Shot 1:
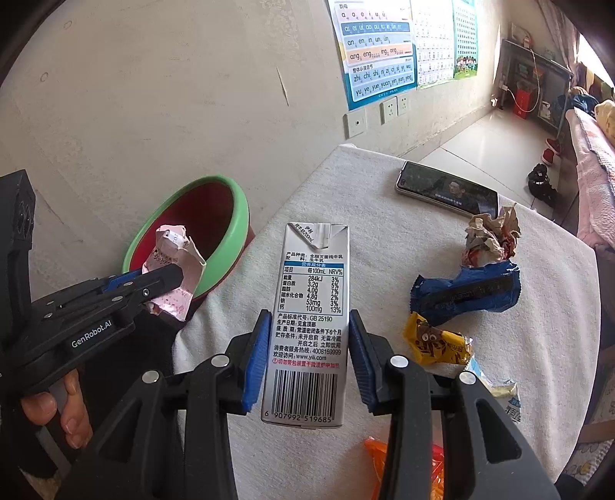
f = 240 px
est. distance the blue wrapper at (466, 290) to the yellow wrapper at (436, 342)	5.4 centimeters
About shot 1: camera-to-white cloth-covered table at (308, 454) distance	16.7 centimeters
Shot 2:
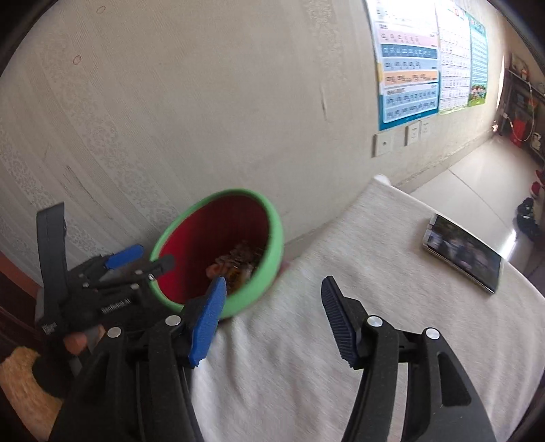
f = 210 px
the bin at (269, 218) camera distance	31.4 centimeters
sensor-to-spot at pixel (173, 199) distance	46.6 centimeters
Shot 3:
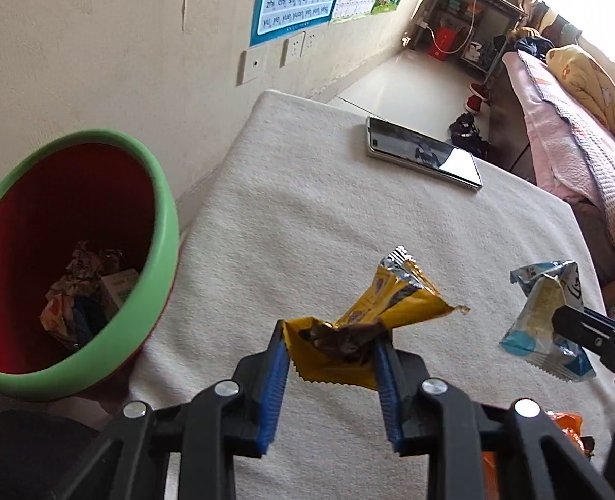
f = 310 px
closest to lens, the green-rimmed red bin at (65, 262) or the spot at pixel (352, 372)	the spot at pixel (352, 372)
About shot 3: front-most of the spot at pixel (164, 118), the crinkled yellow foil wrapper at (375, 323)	the crinkled yellow foil wrapper at (375, 323)
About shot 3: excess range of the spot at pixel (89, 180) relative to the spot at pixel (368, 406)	7.8 centimeters
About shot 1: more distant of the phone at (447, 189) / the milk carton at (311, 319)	the phone
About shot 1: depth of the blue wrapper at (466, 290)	17.7 centimeters
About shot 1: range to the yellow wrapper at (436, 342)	17.7 centimeters
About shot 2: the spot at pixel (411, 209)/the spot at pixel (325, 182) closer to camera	the spot at pixel (411, 209)
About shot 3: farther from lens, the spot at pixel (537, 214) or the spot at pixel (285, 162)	the spot at pixel (537, 214)
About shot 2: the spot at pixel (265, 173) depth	51.8 centimeters
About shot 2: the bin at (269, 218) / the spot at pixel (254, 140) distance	22.9 centimeters
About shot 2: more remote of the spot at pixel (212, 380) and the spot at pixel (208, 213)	the spot at pixel (208, 213)
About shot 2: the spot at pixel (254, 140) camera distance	44.4 centimeters
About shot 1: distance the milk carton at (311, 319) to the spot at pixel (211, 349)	19.1 centimeters
